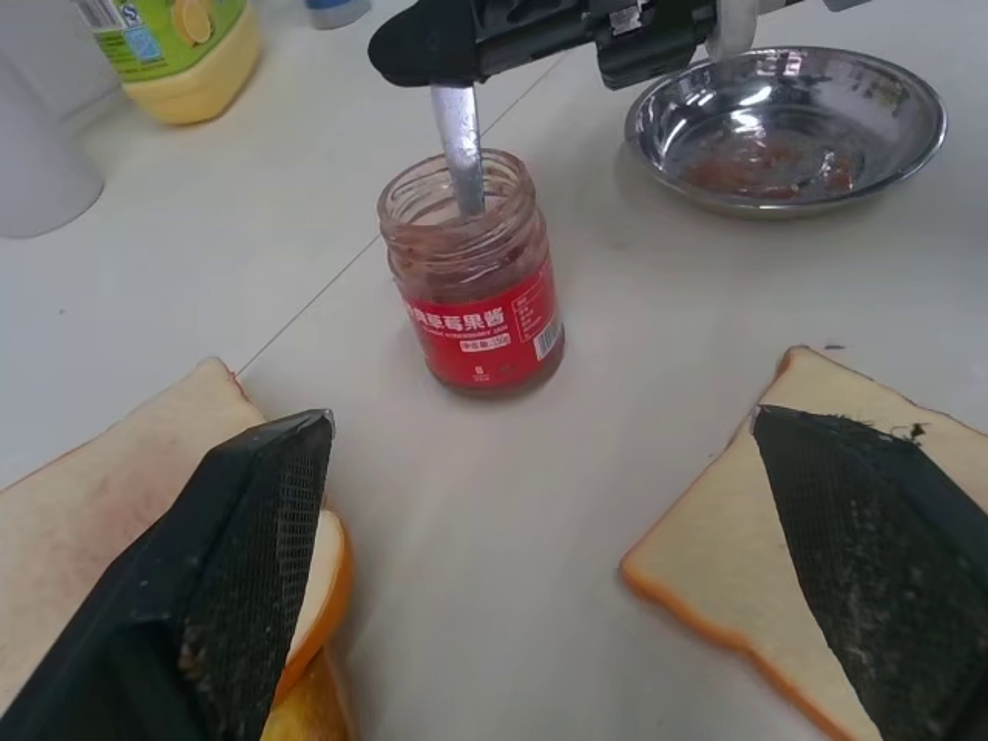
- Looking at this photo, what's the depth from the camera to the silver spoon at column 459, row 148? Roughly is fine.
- 20 centimetres
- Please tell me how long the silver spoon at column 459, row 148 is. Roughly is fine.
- 4 centimetres
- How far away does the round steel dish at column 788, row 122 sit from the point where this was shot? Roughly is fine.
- 32 centimetres
